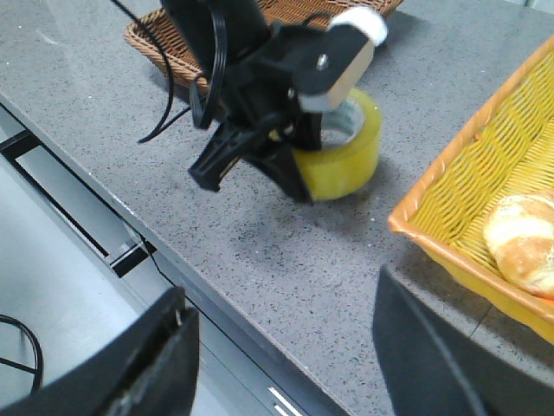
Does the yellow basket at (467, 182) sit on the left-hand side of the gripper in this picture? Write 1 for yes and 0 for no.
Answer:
0
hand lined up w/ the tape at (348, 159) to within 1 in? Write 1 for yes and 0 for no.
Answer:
0
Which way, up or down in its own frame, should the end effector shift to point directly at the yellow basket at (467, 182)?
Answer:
To aim directly at the yellow basket at (467, 182), the end effector must shift, in its own frame, down.
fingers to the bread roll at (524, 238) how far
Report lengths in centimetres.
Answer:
The fingertips are 26.3 cm from the bread roll at (524, 238).
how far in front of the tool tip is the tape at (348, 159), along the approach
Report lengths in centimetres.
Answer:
Looks like 23.9 cm.
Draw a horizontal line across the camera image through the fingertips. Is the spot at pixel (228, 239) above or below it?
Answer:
In the camera image, the spot at pixel (228, 239) is above the fingertips.
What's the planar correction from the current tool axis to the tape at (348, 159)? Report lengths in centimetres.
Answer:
The alignment correction needed for the tape at (348, 159) in the gripper's frame is 5.6 cm to the right and 2.2 cm down.
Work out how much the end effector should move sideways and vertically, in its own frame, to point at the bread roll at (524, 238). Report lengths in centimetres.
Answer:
To center the bread roll at (524, 238) on the tool axis, the gripper moves 17.6 cm to the right and 6.6 cm down.
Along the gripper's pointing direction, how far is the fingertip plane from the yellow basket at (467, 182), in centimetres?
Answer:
Estimated 25.6 cm.
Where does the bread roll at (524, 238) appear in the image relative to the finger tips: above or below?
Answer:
The bread roll at (524, 238) appears above the finger tips in the image.
